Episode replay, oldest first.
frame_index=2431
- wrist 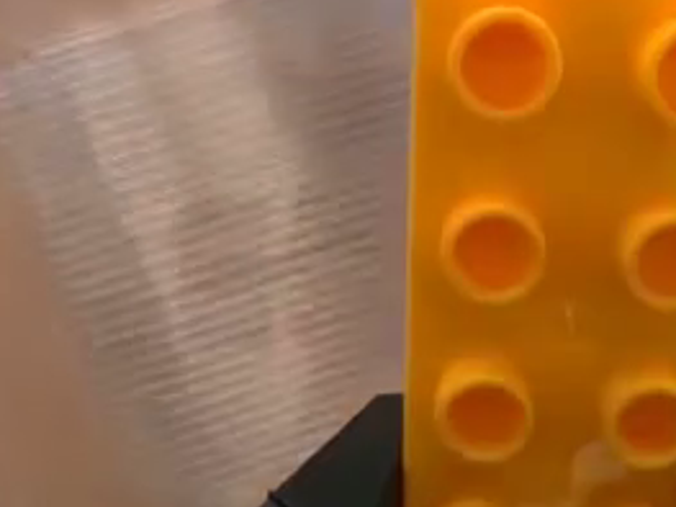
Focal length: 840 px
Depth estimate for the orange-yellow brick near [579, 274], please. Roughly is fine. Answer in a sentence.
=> I'd estimate 7 centimeters.
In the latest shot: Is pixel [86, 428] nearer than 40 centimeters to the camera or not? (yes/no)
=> yes
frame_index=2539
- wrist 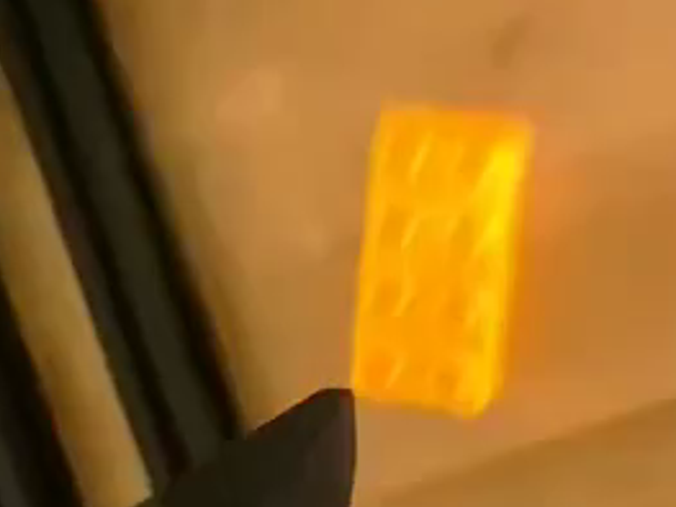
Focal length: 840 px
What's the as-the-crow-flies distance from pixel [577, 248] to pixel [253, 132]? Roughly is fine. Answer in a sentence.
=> My estimate is 9 centimeters.
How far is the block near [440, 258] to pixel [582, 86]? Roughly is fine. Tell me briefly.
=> Approximately 6 centimeters.
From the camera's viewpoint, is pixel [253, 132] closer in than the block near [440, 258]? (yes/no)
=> no
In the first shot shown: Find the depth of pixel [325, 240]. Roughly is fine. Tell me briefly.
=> Close to 19 centimeters.
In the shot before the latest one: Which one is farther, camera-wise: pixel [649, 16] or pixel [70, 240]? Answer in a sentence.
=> My answer is pixel [70, 240].
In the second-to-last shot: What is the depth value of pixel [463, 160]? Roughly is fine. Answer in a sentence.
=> I'd estimate 7 centimeters.
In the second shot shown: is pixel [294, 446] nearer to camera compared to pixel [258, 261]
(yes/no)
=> yes
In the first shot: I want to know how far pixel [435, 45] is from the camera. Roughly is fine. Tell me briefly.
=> Estimated at 7 centimeters.
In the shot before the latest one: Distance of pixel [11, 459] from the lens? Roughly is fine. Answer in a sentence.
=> Its depth is about 20 centimeters.
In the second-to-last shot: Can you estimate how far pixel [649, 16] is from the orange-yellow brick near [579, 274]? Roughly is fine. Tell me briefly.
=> About 2 centimeters, straight-line.
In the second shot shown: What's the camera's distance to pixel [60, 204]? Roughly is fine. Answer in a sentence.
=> The camera is 22 centimeters from pixel [60, 204].
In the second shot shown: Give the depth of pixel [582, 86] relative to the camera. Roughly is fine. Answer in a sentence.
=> It's roughly 20 centimeters from the lens.
